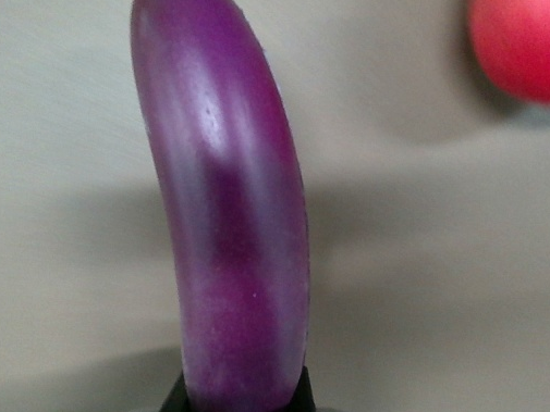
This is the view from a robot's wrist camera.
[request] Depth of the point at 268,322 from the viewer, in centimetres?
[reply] 11.7
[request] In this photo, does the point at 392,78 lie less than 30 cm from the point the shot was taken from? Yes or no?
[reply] yes
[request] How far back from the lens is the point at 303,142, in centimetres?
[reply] 17.0
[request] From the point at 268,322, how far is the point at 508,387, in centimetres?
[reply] 15.4
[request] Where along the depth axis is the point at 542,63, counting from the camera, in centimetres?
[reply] 13.9
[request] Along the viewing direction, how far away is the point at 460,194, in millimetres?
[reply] 182
